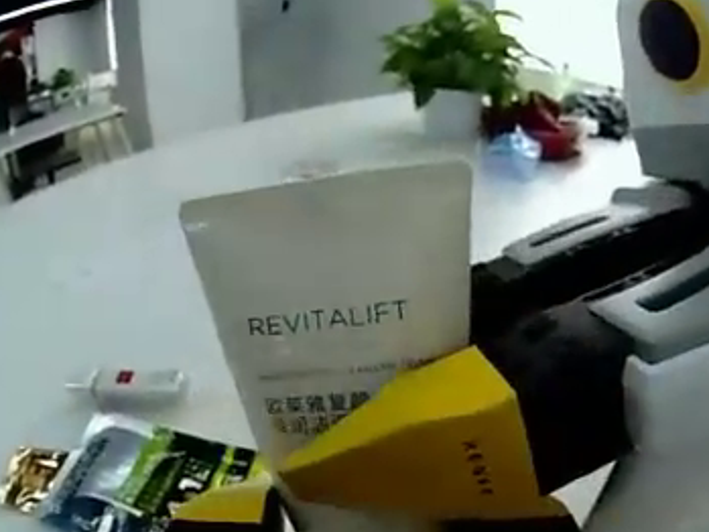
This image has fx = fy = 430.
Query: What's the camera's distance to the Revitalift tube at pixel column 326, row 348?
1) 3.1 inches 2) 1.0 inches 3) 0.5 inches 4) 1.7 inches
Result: 1
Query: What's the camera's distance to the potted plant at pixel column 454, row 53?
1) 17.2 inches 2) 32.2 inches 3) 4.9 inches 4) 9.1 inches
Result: 2
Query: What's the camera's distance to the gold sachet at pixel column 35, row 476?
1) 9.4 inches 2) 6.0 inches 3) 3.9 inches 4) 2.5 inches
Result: 1
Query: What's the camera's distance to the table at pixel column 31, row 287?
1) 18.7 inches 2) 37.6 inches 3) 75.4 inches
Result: 1
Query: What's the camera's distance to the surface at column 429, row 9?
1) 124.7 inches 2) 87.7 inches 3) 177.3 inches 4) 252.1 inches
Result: 2
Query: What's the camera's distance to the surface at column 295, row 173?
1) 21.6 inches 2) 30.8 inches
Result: 2
